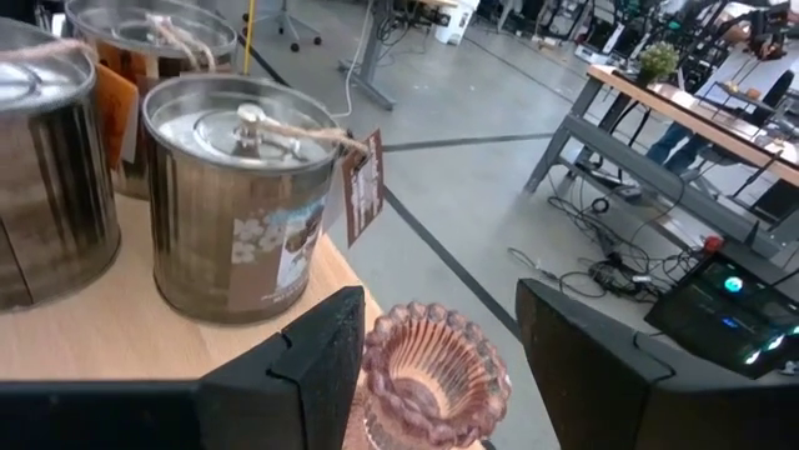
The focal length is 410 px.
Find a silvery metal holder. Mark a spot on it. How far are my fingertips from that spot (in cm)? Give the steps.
Where the fingertips would meet: pixel (440, 297), depth ≈ 10.9 cm
Silvery metal holder: pixel (237, 199), depth ≈ 14.5 cm
Forward = object depth - fingertip depth = 14.5 - 10.9 = 3.6 cm
Right of the fingertips ≈ -7.0 cm
Down from the fingertips ≈ -2.9 cm
Total distance = √(forward² + right² + down²) = √(3.6² + (-7.0)² + (-2.9)²) = 8.4 cm
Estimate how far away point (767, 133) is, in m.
2.08
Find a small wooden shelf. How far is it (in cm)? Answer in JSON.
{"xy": [112, 318], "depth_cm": 17.5}
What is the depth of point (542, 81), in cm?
507.9
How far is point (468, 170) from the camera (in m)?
2.70
